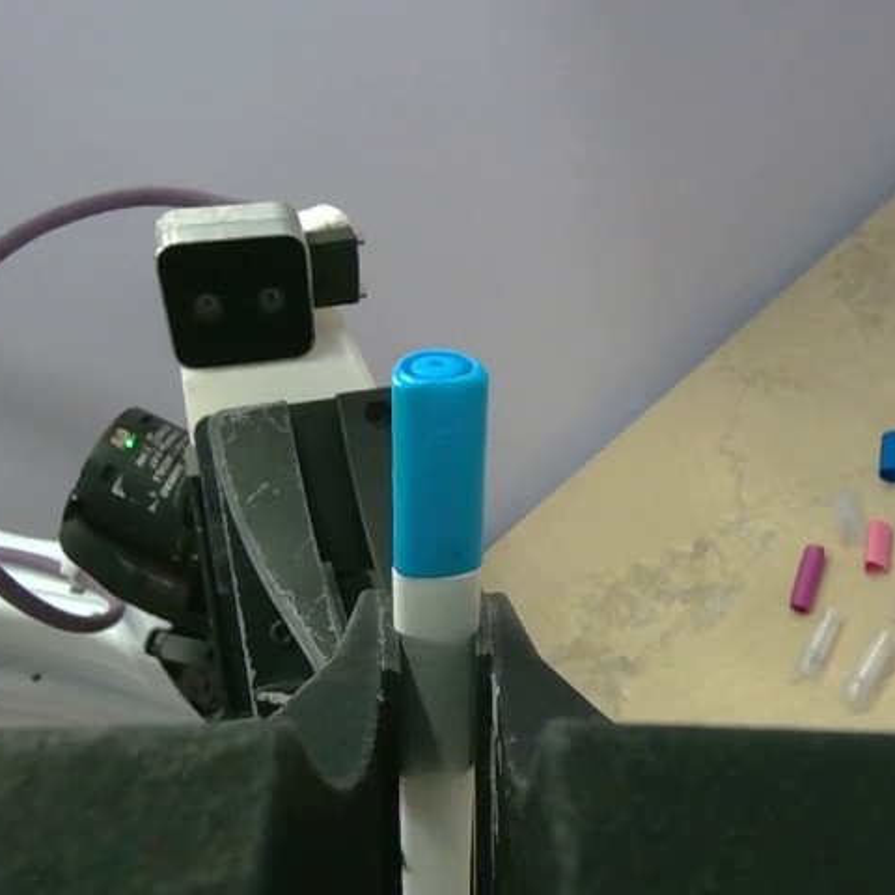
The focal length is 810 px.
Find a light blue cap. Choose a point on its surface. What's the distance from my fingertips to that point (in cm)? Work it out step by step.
Where the fingertips would meet: at (440, 602), depth ≈ 14.8 cm
Light blue cap: at (439, 377), depth ≈ 10.0 cm
Forward = object depth − fingertip depth = 10.0 − 14.8 = -4.8 cm
Right of the fingertips ≈ 0.0 cm
Down from the fingertips ≈ -3.6 cm
Distance = √(forward² + right² + down²) = √((-4.8)² + 0.0² + (-3.6)²) = 6.0 cm
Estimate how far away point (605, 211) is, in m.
0.658
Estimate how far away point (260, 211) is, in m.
0.234
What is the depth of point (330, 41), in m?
0.575
